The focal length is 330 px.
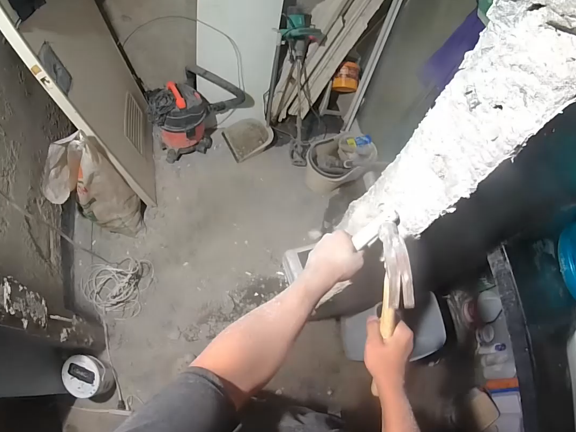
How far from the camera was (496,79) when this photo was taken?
0.30 meters

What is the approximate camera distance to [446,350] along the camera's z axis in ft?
4.90

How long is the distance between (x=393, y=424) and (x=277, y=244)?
1319 millimetres

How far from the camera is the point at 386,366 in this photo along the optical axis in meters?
0.43

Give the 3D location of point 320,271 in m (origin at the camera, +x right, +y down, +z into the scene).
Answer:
(0.049, 0.085, 0.500)

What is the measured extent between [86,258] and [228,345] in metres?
1.46

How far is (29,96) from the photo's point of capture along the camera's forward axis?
40.82 inches

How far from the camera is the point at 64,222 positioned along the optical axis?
4.647ft

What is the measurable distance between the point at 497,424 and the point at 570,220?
1081 millimetres

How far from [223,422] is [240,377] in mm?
84

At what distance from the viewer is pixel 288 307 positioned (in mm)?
441

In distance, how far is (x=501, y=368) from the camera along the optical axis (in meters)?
1.23

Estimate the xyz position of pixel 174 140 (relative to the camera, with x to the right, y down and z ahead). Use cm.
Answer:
(-62.7, -42.8, 172.5)

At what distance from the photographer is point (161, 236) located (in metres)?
1.57

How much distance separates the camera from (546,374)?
0.57m

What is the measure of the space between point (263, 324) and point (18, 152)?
4.040 ft

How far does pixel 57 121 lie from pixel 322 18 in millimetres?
1524

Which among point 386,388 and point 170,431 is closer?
point 170,431

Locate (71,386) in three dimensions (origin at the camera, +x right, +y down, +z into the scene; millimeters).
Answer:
(-881, 681, 990)
